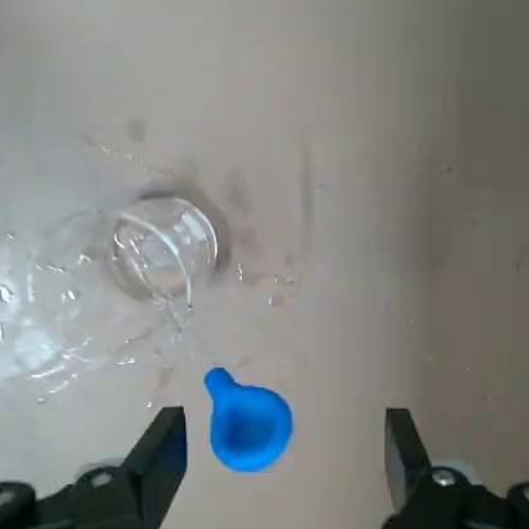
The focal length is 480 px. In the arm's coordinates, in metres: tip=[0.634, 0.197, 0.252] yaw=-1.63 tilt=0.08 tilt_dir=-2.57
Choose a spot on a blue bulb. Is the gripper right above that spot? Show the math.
Blue bulb: pixel (251, 417)
Where the gripper would land: (290, 267)
Gap right in the picture ≈ -0.017 m
Gap up in the picture ≈ -0.027 m
Picture right, in the arm's axes = (cos(yaw), sin(yaw)) = (cos(-1.63), sin(-1.63)) = (-0.059, -0.998)
Picture up, in the arm's axes = (-sin(yaw), cos(yaw)) = (0.998, -0.059)
Move = gap right × picture right + gap up × picture up = -0.017 × (-0.059, -0.998) + (-0.027) × (0.998, -0.059) = (-0.026, 0.019) m
Target = tip + move = (0.634, 0.197) + (-0.026, 0.019) = (0.608, 0.216) m
Distance to move = √((-0.026)² + 0.019²) = 0.032 m
Lined up (within 0.02 m)? 0.032 ≥ 0.02, so no
